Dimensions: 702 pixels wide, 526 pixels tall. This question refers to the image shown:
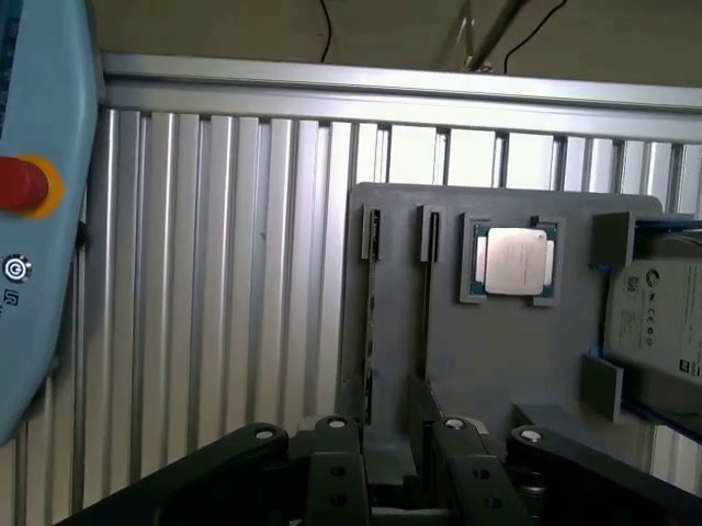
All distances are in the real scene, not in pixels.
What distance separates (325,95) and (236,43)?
38.74 inches

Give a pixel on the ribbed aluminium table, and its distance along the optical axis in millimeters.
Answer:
(221,275), 295 millimeters

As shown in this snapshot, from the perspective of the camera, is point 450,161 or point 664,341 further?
point 450,161

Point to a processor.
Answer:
(516, 262)

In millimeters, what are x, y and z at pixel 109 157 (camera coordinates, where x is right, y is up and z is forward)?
(-163, 75, 289)

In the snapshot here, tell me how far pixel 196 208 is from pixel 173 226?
0.78 inches

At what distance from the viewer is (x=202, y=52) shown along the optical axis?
1.11m

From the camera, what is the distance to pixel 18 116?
0.24 m

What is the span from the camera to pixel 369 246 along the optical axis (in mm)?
265

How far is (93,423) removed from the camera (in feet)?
0.98

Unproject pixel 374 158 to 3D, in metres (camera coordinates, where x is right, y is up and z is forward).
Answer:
(0.016, 0.074, 0.291)

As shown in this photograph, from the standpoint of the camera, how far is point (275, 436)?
0.10 metres

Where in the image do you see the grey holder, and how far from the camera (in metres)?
(516, 363), 0.288 metres

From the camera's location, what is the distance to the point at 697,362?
20.9 centimetres

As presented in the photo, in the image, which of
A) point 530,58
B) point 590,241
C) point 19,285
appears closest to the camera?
point 19,285

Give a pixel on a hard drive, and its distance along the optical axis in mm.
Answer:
(658, 318), 234 mm

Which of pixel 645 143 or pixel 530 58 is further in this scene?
pixel 530 58

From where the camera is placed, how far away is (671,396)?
0.22 metres

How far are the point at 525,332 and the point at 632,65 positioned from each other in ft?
3.81

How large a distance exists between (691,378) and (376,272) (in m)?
0.18

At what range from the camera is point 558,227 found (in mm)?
273
